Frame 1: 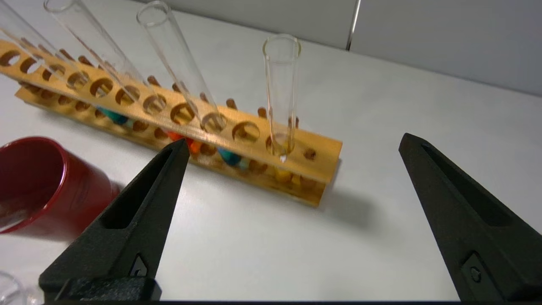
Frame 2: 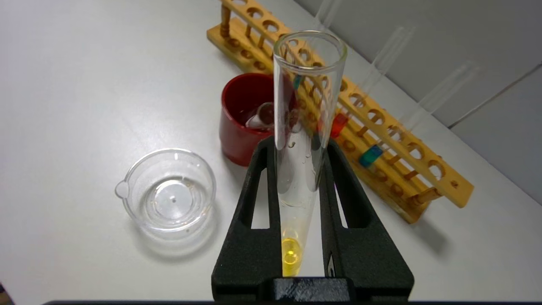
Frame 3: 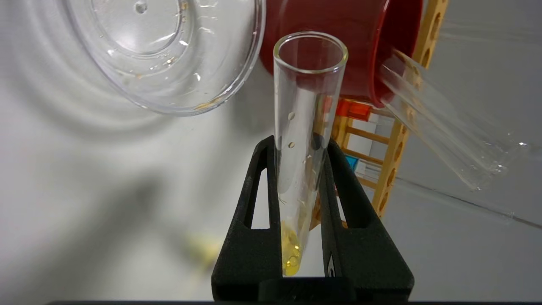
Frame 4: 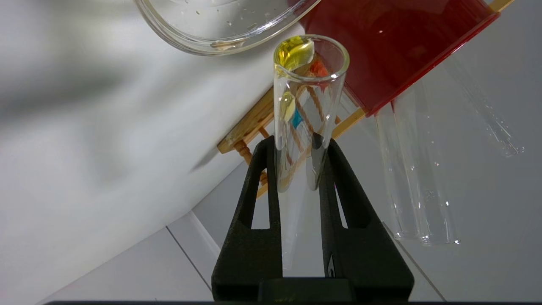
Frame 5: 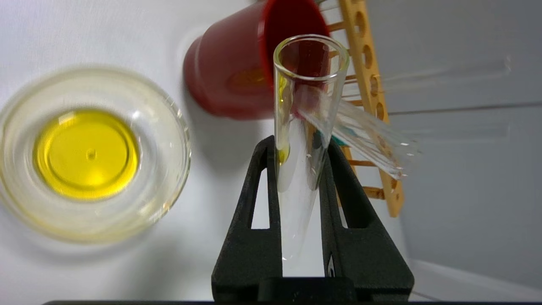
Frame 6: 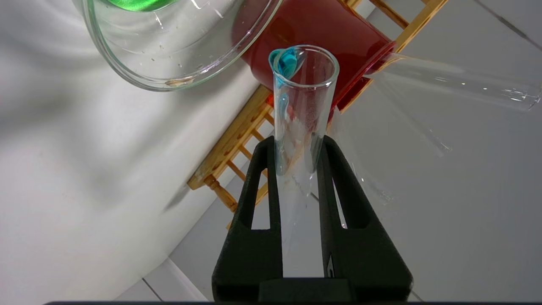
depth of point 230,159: 39.3 cm
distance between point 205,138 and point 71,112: 16.9 cm
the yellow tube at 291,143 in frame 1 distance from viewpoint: 20.6 cm
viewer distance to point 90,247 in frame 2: 26.7 cm
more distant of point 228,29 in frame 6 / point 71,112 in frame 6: point 228,29 in frame 6
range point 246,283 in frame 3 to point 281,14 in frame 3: 15.9 cm
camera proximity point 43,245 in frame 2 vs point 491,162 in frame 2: point 43,245 in frame 2
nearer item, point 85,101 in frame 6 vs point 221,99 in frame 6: point 85,101 in frame 6
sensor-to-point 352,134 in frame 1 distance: 31.6 cm
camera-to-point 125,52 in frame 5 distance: 17.9 cm
